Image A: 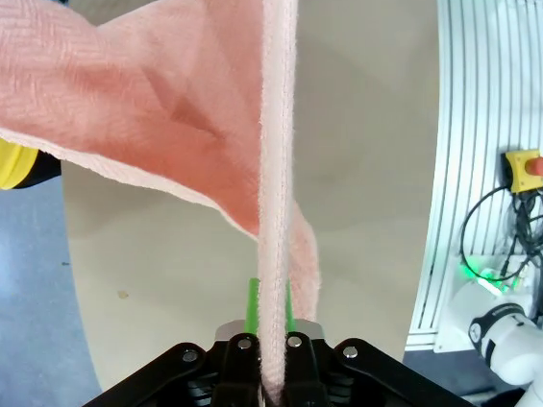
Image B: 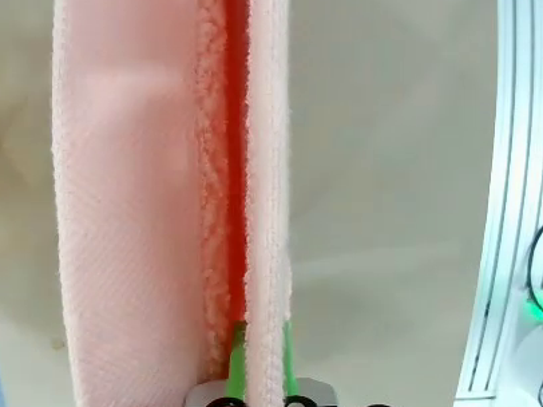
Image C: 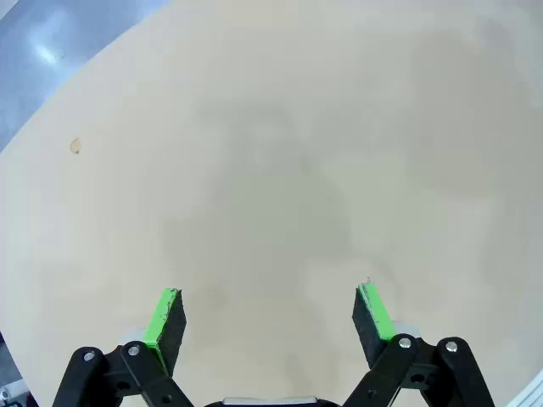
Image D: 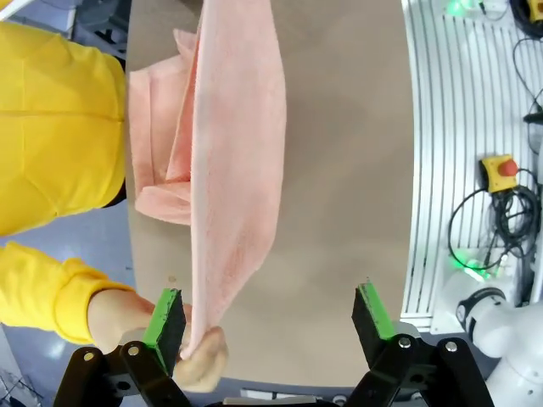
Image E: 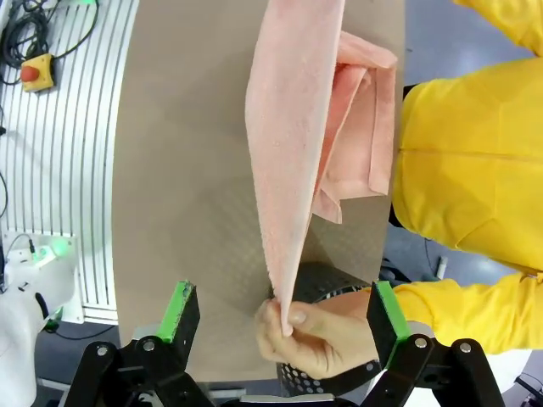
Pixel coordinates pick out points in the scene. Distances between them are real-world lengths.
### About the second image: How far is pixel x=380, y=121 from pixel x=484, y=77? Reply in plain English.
They're about 12.7 centimeters apart.

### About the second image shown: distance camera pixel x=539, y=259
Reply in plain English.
Looks like 65.1 centimeters.

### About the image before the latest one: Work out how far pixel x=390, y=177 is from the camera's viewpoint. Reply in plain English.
I'd estimate 54.1 centimeters.

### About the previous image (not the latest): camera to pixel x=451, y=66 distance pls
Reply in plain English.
Depth: 59.9 centimeters.

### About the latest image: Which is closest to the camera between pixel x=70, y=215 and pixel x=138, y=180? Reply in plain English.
Pixel x=138, y=180 is nearer.

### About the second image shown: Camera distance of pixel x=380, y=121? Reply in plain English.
The depth is 48.6 centimeters.

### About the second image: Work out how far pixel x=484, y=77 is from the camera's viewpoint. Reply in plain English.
47.3 centimeters or so.

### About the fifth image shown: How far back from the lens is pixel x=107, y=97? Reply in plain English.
The depth is 61.2 centimeters.

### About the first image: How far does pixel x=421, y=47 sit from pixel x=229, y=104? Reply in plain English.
Around 29.6 centimeters, point to point.

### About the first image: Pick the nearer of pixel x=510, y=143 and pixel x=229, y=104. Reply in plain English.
Pixel x=229, y=104.

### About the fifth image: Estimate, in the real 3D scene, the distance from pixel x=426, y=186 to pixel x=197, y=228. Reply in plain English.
Somewhere around 47.1 centimeters.

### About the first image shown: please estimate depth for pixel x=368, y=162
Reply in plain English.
Roughly 48.9 centimeters.

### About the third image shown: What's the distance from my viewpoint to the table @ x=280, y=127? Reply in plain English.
It's about 26.4 centimeters away.

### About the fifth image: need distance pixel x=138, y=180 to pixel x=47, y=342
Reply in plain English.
I'd say 171.5 centimeters.

